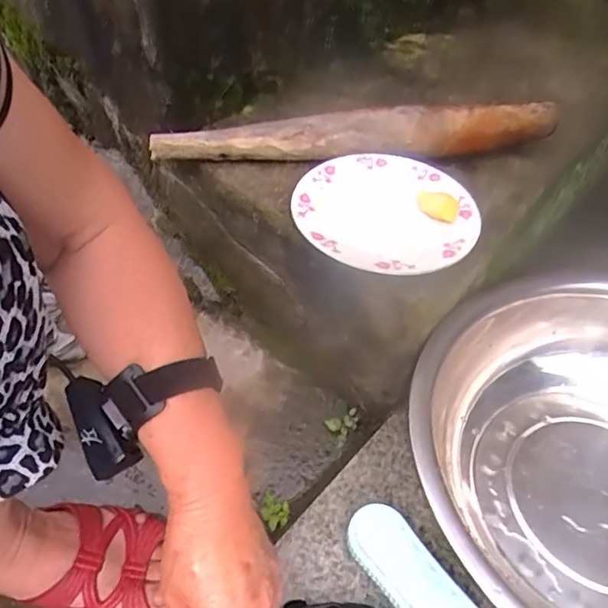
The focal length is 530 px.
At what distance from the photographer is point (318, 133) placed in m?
0.543

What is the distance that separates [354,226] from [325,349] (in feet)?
0.507

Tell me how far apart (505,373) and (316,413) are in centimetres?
21.6

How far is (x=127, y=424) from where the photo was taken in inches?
14.08

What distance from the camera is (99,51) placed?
57.3 cm

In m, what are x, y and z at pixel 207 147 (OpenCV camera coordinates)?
(-0.096, -0.156, 0.528)

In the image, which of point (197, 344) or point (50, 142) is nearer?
point (50, 142)

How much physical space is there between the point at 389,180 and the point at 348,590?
38.1cm

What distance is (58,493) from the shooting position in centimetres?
57.7

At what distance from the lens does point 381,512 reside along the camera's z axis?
459 mm

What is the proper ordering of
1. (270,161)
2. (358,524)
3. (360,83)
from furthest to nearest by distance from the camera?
(360,83)
(270,161)
(358,524)

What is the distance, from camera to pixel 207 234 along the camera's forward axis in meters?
0.642

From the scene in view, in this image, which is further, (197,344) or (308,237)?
(308,237)

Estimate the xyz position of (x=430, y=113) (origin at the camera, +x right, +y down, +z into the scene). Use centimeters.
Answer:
(13.0, -19.5, 54.3)

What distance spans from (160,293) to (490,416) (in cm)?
37.7

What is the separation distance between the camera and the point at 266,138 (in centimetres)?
54.1

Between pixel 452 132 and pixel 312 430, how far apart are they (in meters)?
0.363

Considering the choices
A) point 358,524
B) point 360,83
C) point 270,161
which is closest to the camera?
point 358,524

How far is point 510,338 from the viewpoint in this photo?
549mm

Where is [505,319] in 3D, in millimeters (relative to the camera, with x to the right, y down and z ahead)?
(208, 16, 549)

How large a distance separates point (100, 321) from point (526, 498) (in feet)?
1.376

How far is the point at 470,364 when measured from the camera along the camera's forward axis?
0.547 metres

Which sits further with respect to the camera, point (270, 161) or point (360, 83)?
point (360, 83)
